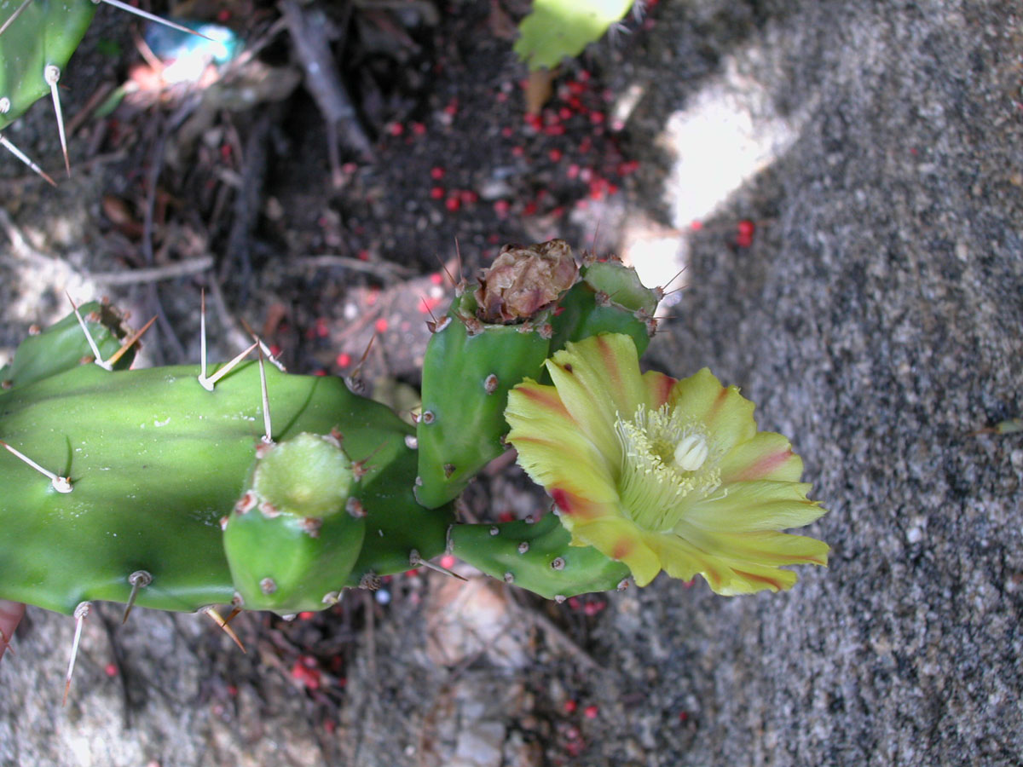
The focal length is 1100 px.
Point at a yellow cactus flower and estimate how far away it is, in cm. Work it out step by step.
Position in the image: (661, 470)
Opposite edges: (521, 383), (824, 562)
Size in pixels = √((824 - 521)² + (562 - 383)²) = 352 px
Real size ≈ 6.7 cm
Distance = focal length · real size / size in pixels = 1100 · 6.7 / 352 = 20.9 cm
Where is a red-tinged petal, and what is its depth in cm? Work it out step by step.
Position in the image: (758, 546)
Opposite edges: (680, 532), (829, 550)
Size in pixels = √((829 - 680)² + (550 - 532)²) = 150 px
Real size ≈ 2.7 cm
Distance = focal length · real size / size in pixels = 1100 · 2.7 / 150 = 19.8 cm
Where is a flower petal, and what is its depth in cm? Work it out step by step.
Position in the image: (756, 507)
Opposite edges: (685, 515), (817, 502)
Size in pixels = √((817 - 685)² + (515 - 502)²) = 133 px
Real size ≈ 2.5 cm
Distance = focal length · real size / size in pixels = 1100 · 2.5 / 133 = 20.7 cm
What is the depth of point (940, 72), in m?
0.305
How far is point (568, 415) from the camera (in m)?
0.204
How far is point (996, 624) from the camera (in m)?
0.239
